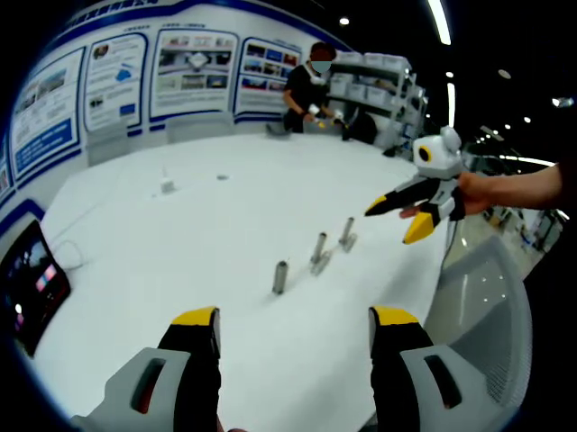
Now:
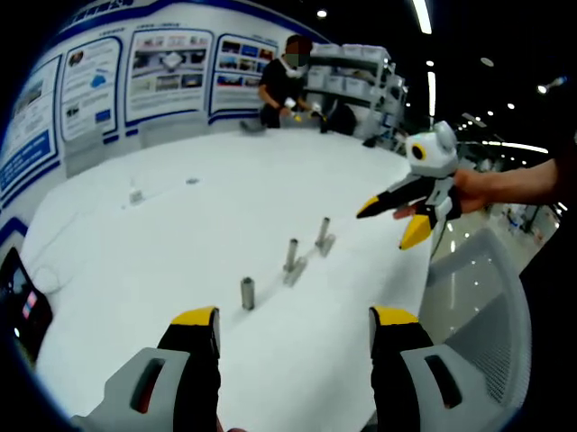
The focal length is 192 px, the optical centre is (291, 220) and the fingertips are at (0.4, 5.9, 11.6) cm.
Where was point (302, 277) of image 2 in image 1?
[326, 268]
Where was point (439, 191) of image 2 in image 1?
[443, 191]
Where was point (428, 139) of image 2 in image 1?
[434, 141]
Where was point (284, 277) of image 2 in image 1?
[311, 267]
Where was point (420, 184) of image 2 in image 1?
[426, 185]
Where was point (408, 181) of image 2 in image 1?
[415, 182]
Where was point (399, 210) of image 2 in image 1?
[406, 209]
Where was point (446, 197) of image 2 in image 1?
[449, 197]
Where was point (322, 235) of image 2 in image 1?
[345, 233]
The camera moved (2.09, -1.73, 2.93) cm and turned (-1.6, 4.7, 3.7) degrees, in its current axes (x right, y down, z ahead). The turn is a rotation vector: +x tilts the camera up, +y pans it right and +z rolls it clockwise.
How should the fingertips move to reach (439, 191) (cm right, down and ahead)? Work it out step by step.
Same point in image 1: (443, 191)
Lens distortion: too large to triangulate
Depth ≈ 19.7 cm
Right of the camera ≈ 19.7 cm
Down from the camera ≈ -3.9 cm
From the fingertips = (right, down, depth) - fingertips = (19.7, -3.9, 19.7) - (0.4, 5.9, 11.6) = (19.3, -9.8, 8.1) cm
Between the fingers? no
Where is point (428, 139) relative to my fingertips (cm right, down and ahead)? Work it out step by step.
Same point in image 1: (434, 141)
Lens distortion: too large to triangulate
Depth ≈ 19.7 cm
Right of the camera ≈ 19.0 cm
Down from the camera ≈ -11.3 cm
From the fingertips = (right, down, depth) - fingertips = (19.0, -11.3, 19.7) - (0.4, 5.9, 11.6) = (18.6, -17.2, 8.1) cm
Between the fingers? no
